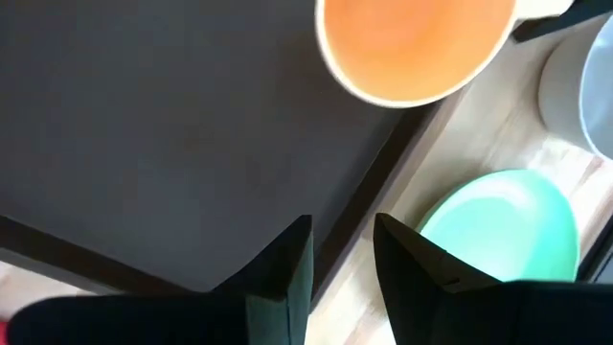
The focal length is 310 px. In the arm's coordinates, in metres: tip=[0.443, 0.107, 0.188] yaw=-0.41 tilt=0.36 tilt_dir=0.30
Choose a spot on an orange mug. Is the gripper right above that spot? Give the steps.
Orange mug: at (407, 48)
Where the gripper would land: (267, 169)
Offset right in the picture ~ 0.060 m
Offset up in the picture ~ 0.078 m
Picture right, in the arm's axes = (cos(yaw), sin(yaw)) = (cos(-0.41), sin(-0.41)) = (0.917, -0.399)
Picture up, in the arm's axes = (-sin(yaw), cos(yaw)) = (0.399, 0.917)
Move = offset right * picture right + offset up * picture up = 0.060 * (0.917, -0.399) + 0.078 * (0.399, 0.917) = (0.086, 0.048) m
Target = tip + move = (0.443, 0.107) + (0.086, 0.048) = (0.529, 0.155) m
Length of the move = sqrt(0.086**2 + 0.048**2) = 0.098 m
Lined up (within 0.02 m)? 0.098 >= 0.02, so no
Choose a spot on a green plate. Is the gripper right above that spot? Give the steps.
Green plate: at (503, 224)
Where the gripper would land: (267, 169)
Offset right in the picture ~ 0.290 m
Offset up in the picture ~ -0.078 m
Picture right, in the arm's axes = (cos(yaw), sin(yaw)) = (cos(-0.41), sin(-0.41)) = (0.917, -0.399)
Picture up, in the arm's axes = (-sin(yaw), cos(yaw)) = (0.399, 0.917)
Move = offset right * picture right + offset up * picture up = 0.290 * (0.917, -0.399) + (-0.078) * (0.399, 0.917) = (0.235, -0.187) m
Target = tip + move = (0.443, 0.107) + (0.235, -0.187) = (0.678, -0.080) m
Length of the move = sqrt(0.235**2 + (-0.187)**2) = 0.300 m
Lined up (within 0.02 m)? 0.300 >= 0.02, so no
